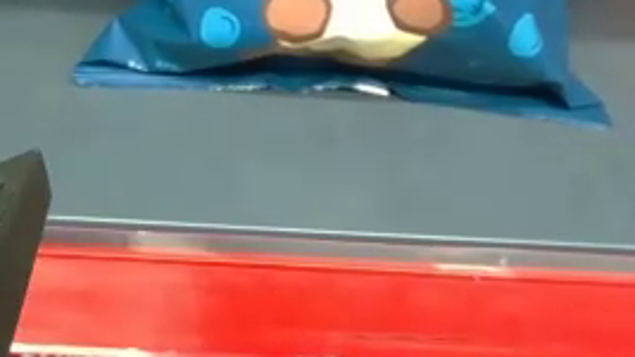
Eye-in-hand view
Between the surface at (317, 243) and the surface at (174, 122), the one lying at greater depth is the surface at (174, 122).
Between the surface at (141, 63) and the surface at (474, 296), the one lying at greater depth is the surface at (141, 63).
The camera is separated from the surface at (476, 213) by 27.3 centimeters.
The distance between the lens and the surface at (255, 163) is 28.4 centimeters.
